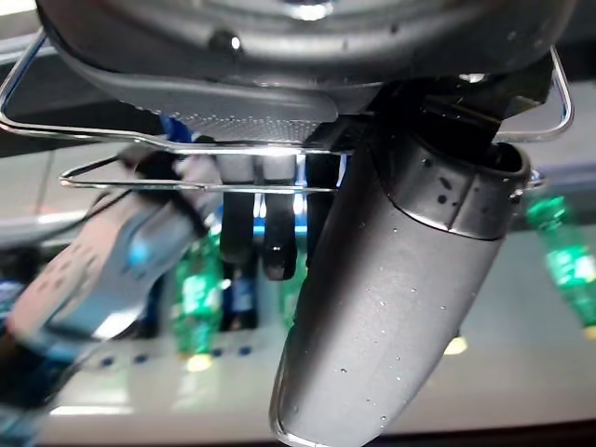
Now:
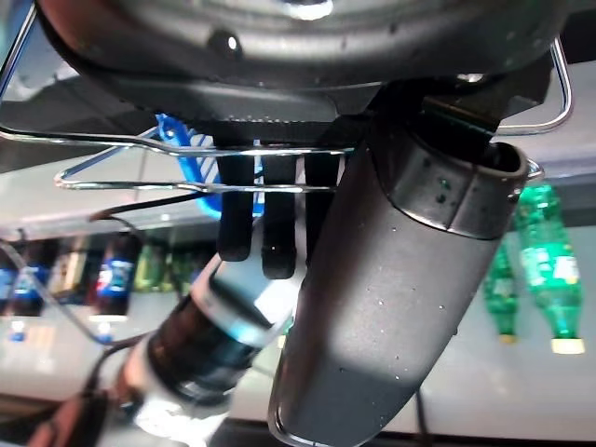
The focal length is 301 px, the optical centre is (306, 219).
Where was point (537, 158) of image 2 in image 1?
hidden
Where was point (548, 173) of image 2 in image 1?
hidden
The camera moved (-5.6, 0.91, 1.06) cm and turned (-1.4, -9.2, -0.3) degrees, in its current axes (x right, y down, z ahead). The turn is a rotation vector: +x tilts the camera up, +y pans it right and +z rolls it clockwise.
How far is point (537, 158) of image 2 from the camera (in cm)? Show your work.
Same point in image 1: hidden, so can't triangulate
Depth by eye ≈ 41.7 cm
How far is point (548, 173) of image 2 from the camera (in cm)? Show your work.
Same point in image 1: hidden, so can't triangulate
Depth by eye ≈ 42.4 cm
